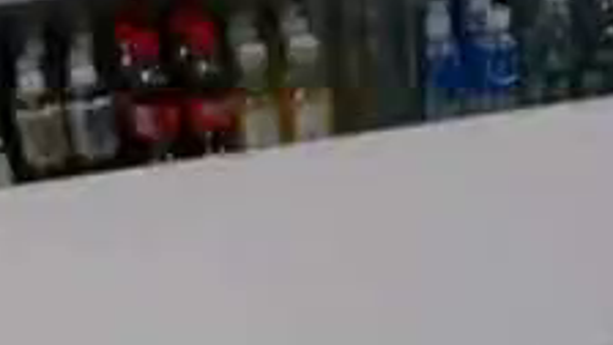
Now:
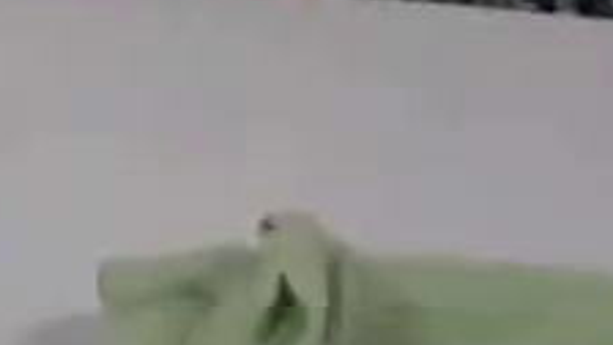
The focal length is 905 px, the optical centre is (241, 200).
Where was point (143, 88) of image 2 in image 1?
out of view
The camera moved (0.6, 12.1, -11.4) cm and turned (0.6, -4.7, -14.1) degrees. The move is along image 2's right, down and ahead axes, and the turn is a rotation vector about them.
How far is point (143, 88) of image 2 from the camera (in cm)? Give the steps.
Match in image 1: out of view, so can't triangulate
Depth by eye ≈ 44.1 cm
